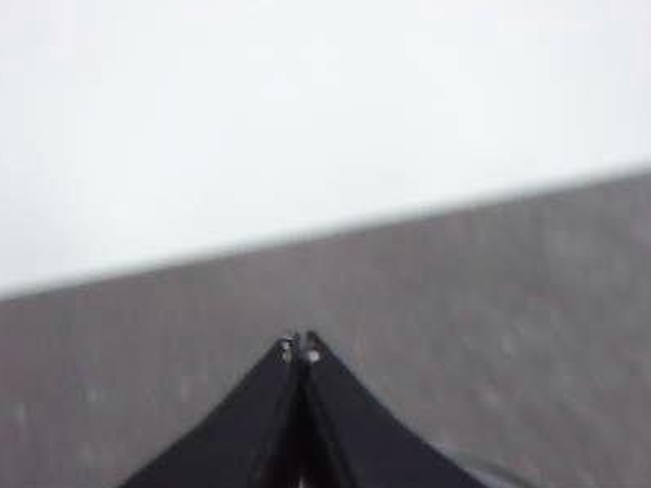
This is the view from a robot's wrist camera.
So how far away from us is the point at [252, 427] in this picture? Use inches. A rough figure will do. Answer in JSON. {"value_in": 4}
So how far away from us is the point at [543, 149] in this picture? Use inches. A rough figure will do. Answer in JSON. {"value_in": 42}
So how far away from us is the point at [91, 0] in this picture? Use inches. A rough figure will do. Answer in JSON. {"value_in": 28}
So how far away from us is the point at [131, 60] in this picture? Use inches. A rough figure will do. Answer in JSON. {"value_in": 30}
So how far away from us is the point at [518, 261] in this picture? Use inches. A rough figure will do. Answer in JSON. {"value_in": 36}
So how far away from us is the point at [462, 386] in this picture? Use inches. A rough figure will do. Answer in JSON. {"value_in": 28}
